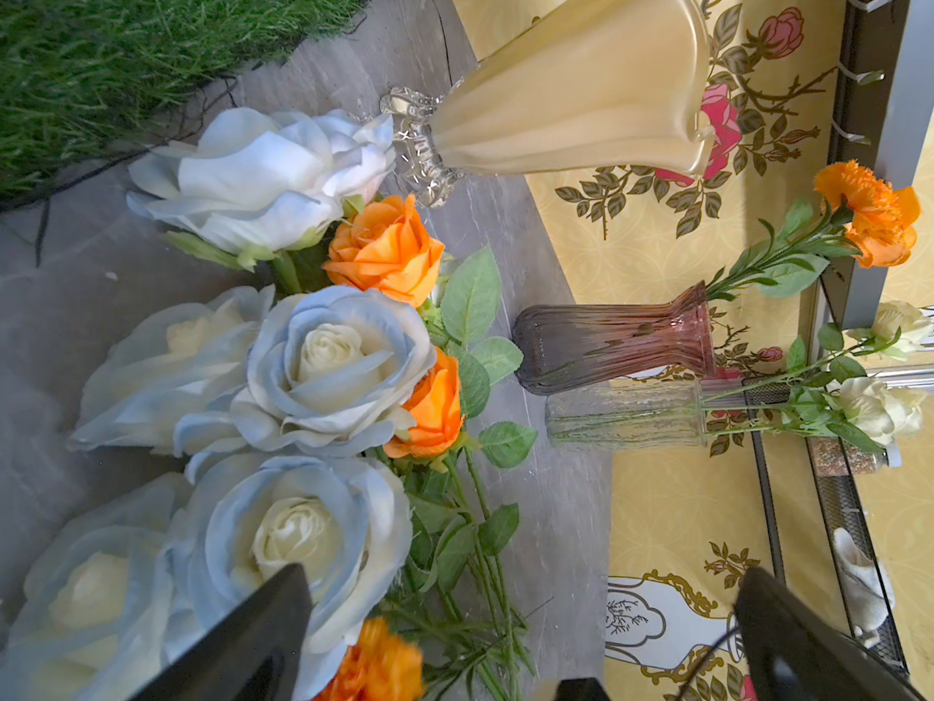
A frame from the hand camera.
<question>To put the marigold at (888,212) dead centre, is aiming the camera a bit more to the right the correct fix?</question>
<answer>yes</answer>
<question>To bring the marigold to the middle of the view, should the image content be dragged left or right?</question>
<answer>left</answer>
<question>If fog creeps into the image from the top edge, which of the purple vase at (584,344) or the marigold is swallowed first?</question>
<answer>the marigold</answer>
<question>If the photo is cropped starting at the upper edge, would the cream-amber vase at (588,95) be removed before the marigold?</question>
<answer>yes</answer>
